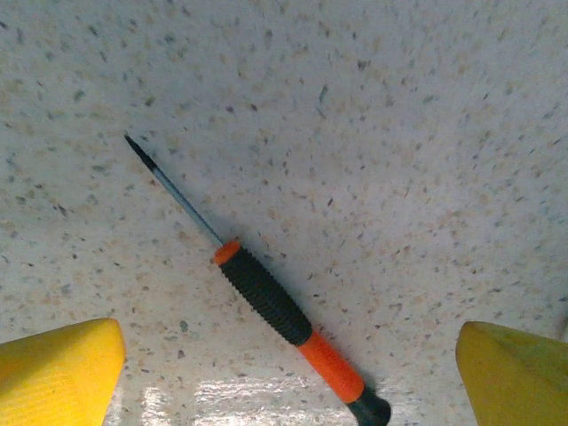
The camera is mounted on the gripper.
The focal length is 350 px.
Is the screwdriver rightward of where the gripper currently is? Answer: Nope
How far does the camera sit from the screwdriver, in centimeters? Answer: About 12.5 centimetres.
